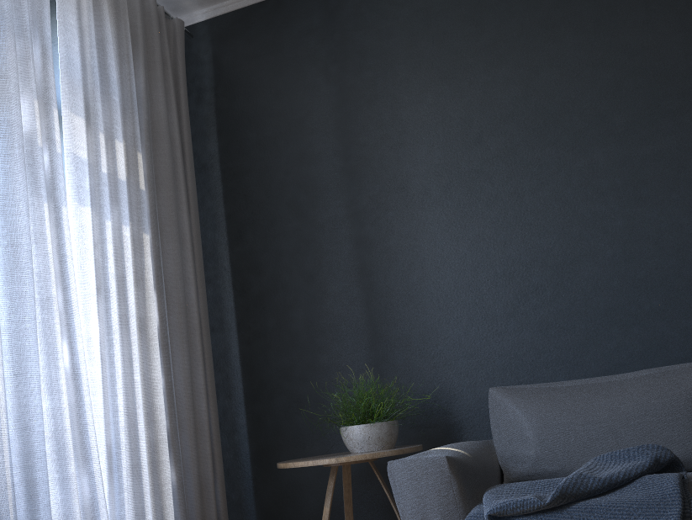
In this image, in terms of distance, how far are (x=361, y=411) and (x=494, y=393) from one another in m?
0.53

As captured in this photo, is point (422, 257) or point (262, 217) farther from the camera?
point (262, 217)

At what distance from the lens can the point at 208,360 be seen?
3301mm

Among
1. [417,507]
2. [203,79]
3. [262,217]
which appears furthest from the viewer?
[203,79]

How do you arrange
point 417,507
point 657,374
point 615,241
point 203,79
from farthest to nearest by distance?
point 203,79 > point 615,241 > point 657,374 > point 417,507

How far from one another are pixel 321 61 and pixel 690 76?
169 cm

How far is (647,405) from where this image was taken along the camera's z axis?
2676 mm

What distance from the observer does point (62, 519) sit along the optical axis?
2.22 m

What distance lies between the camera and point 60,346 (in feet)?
7.66

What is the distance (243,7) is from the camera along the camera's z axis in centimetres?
399

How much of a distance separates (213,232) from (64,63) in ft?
4.03

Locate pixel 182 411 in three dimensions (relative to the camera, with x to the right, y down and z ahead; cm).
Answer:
(-68, 63, 305)

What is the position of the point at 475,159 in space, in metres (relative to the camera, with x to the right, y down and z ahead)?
(0.59, -0.46, 3.44)

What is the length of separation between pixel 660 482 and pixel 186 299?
2004 mm

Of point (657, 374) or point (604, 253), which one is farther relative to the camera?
point (604, 253)

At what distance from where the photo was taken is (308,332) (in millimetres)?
3552

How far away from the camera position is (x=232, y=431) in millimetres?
3592

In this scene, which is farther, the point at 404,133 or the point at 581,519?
the point at 404,133

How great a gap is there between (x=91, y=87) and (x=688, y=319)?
2.53 metres

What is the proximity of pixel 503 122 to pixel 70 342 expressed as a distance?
211cm

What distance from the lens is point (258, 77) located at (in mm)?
3883

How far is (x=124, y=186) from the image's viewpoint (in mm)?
2937

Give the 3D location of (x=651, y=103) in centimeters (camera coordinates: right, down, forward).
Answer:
(130, -66, 323)
